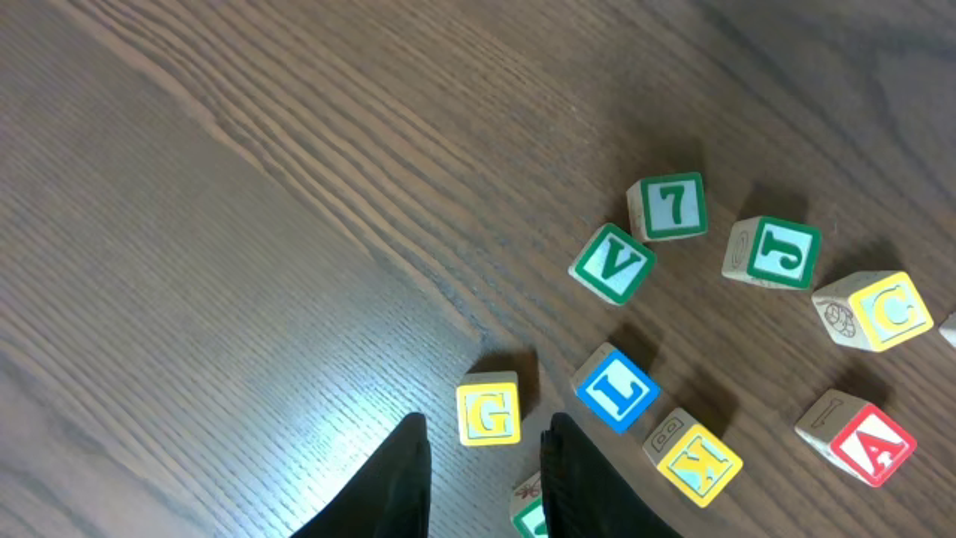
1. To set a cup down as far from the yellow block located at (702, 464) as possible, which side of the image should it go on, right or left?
left
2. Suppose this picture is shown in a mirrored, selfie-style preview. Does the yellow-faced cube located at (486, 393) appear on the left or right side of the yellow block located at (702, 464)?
right
